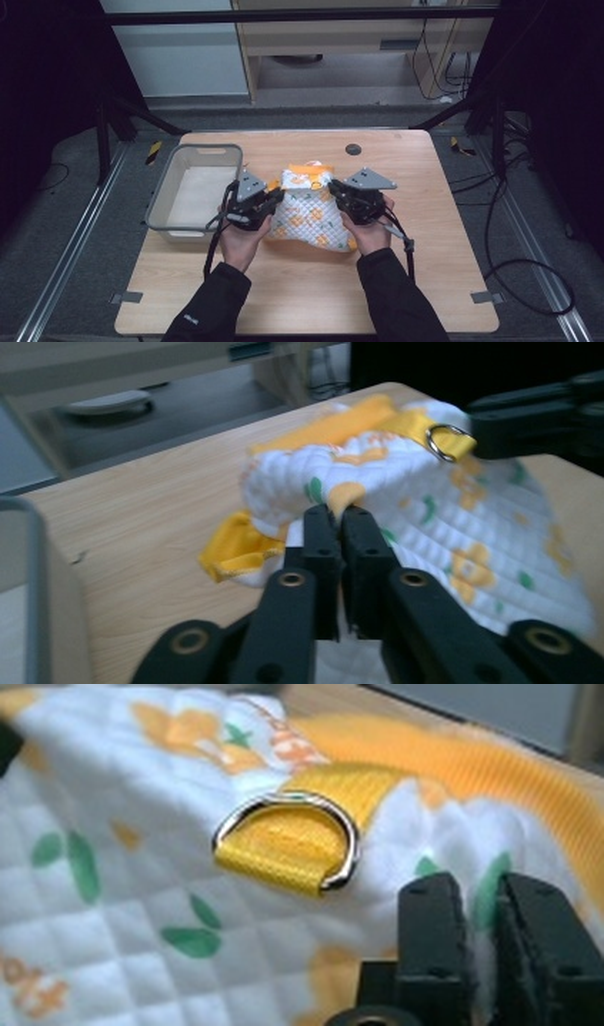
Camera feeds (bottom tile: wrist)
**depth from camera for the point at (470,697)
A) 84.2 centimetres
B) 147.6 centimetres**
B)

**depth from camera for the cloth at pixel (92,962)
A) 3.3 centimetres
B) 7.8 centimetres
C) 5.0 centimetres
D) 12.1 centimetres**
D)

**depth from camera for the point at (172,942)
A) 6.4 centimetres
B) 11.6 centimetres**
B)

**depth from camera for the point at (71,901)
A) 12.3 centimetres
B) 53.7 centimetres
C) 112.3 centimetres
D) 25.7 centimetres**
A)

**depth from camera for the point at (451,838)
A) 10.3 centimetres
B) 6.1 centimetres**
A)

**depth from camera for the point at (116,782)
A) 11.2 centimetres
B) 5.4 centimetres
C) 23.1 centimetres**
A)

